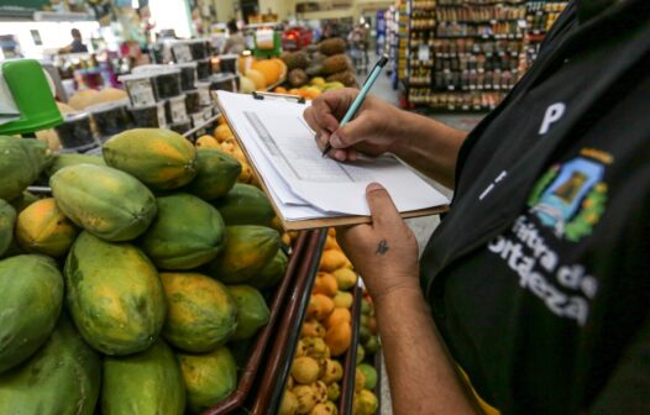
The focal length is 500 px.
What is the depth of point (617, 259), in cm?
32.1
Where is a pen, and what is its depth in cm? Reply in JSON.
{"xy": [360, 96], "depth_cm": 64.3}
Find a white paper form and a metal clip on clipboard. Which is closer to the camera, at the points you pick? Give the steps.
White paper form: pixel (318, 171), depth ≈ 58.4 cm
Metal clip on clipboard: pixel (278, 96), depth ≈ 84.3 cm
Compare the depths: 58.4 < 84.3
Closer to the camera: white paper form
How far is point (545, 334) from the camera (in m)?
0.35
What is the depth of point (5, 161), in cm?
46.6
